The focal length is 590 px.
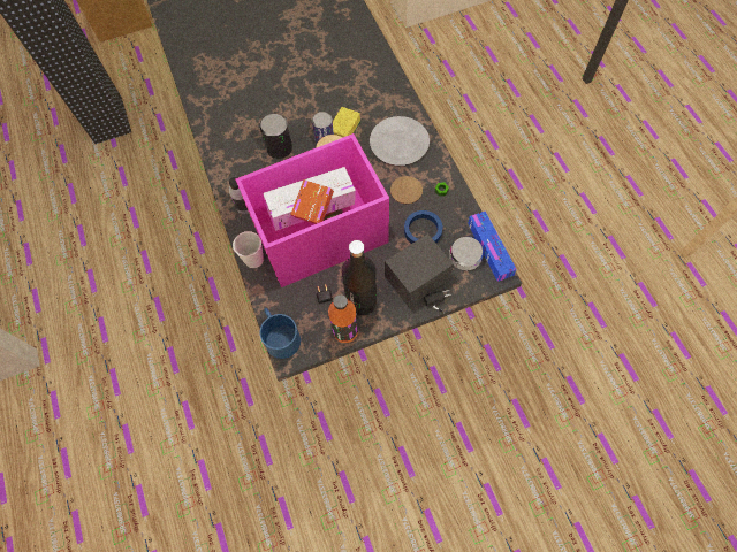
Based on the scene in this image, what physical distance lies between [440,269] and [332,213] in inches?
12.20

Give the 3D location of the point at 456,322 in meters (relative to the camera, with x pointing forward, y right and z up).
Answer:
(2.433, 0.362, -0.192)

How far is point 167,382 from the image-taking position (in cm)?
235.7

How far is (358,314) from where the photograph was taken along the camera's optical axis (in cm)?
145.6

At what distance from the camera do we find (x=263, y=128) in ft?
5.148

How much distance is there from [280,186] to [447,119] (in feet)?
5.291

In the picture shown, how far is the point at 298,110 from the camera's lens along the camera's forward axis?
5.670 ft

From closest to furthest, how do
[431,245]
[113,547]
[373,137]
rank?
1. [431,245]
2. [373,137]
3. [113,547]

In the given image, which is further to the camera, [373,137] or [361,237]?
[373,137]

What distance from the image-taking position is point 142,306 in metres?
2.494

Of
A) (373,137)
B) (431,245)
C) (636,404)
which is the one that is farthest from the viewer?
(636,404)

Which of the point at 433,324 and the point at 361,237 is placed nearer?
the point at 361,237

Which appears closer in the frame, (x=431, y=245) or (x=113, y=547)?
(x=431, y=245)

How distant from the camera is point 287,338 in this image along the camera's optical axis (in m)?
1.439

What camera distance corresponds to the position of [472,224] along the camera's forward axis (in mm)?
1526

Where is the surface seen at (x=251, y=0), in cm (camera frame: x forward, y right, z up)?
(191.6, -37.8, 89.2)

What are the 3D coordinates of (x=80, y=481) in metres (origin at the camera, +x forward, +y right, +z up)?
(2.210, -1.076, -0.767)

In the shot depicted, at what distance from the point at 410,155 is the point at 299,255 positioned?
0.472 meters

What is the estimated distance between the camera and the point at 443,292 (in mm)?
1464

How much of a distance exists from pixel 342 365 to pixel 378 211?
1126mm

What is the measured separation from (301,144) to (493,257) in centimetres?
63.2

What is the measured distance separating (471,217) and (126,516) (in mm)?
1664

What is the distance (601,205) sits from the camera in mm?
2644
